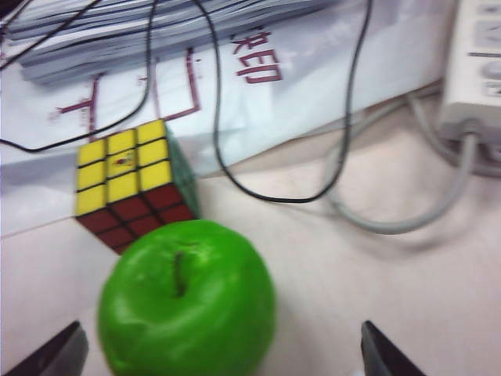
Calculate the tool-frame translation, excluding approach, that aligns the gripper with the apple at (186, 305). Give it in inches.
left by 0.7 inches / down by 1.2 inches
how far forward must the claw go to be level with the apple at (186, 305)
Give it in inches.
approx. 1.3 inches
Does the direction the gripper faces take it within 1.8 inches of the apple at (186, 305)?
yes
